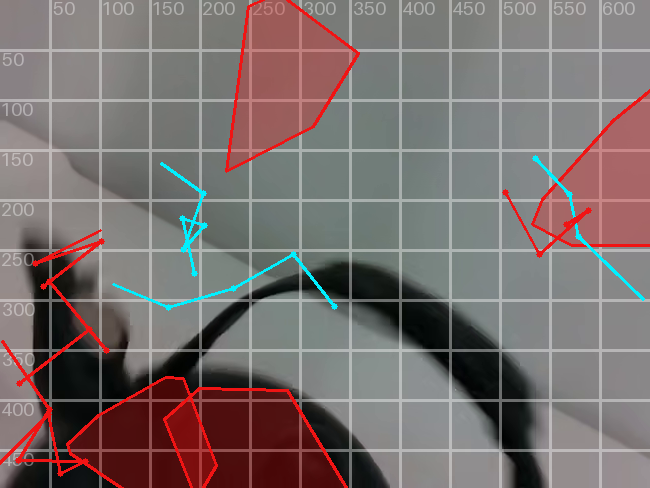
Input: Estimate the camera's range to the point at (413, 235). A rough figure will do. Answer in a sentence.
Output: The camera is 47 centimeters from the point at (413, 235).
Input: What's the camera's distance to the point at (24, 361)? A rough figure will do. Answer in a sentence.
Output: It's roughly 33 centimeters from the lens.
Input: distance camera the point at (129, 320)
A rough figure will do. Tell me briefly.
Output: 39 centimeters or so.
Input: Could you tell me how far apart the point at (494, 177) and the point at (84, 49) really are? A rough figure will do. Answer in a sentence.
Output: The distance is about 39 centimeters.
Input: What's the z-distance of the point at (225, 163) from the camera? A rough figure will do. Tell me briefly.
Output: Around 53 centimeters.
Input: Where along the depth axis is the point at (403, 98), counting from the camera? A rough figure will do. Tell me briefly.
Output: 45 centimeters, roughly.
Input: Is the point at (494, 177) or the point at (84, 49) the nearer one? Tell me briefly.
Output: Closer: the point at (494, 177)
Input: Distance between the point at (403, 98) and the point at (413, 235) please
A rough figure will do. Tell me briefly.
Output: Close to 10 centimeters.
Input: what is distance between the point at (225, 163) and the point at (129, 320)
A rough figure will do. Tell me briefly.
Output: approx 19 centimeters
